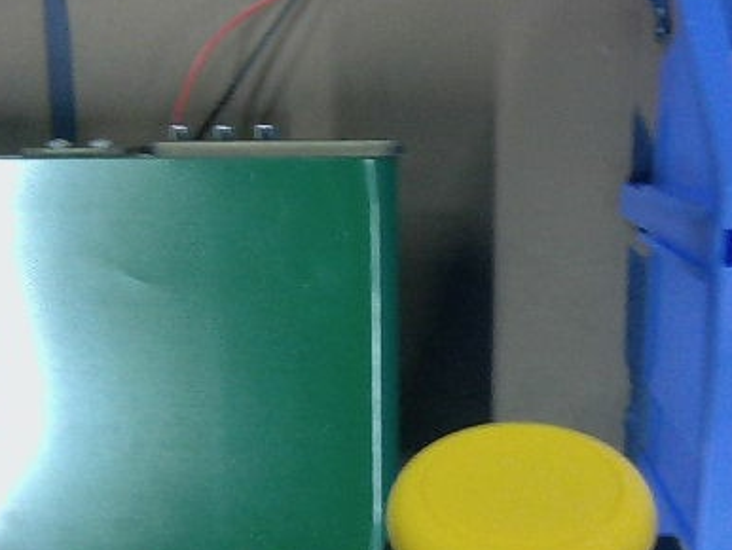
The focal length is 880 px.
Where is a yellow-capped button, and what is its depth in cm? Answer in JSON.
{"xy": [520, 518], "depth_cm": 13.4}
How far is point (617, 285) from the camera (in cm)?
37.9
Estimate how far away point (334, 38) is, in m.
0.356
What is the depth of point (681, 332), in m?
0.294
